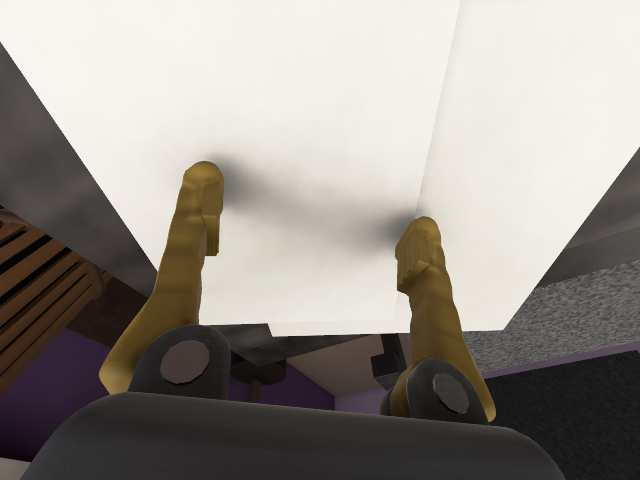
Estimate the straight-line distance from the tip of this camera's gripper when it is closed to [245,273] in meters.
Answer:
0.080

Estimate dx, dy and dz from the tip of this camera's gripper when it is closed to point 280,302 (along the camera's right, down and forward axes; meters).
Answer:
(-0.032, 0.067, 0.064)

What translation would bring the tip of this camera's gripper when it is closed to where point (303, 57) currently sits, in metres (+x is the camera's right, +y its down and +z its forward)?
(-0.006, -0.059, -0.036)

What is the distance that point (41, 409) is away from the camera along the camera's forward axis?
30.14 inches

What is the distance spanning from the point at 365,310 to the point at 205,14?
0.202 meters

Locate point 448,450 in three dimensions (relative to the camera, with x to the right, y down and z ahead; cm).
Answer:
(2.2, 3.6, 4.1)

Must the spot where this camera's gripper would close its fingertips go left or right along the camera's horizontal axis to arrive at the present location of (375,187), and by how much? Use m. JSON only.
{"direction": "right", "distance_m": 0.032}

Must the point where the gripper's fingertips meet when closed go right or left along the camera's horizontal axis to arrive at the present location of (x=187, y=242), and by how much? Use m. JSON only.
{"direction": "left", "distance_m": 0.044}

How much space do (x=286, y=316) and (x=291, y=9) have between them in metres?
0.196

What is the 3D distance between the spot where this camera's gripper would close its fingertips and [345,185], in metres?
0.021

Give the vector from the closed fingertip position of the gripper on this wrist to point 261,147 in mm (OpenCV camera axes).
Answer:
(-29, -31, -13)

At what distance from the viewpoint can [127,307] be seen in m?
1.086

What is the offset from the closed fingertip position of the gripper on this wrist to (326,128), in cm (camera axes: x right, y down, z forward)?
(0.4, -3.8, -1.9)

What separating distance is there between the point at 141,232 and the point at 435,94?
18.2 cm

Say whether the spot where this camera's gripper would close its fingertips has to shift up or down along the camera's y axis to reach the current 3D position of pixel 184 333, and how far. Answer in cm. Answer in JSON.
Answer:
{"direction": "down", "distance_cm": 3.7}

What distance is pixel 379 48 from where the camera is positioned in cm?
9.7

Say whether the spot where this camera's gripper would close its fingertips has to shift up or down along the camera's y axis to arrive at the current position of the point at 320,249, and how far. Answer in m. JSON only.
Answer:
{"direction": "down", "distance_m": 0.022}

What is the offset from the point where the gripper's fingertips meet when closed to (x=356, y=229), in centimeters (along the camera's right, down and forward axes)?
(2.4, 0.9, 1.8)

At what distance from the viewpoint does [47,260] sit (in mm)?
427

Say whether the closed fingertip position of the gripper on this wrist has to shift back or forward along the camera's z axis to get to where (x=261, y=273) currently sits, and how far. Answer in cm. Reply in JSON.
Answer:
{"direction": "forward", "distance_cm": 4.3}
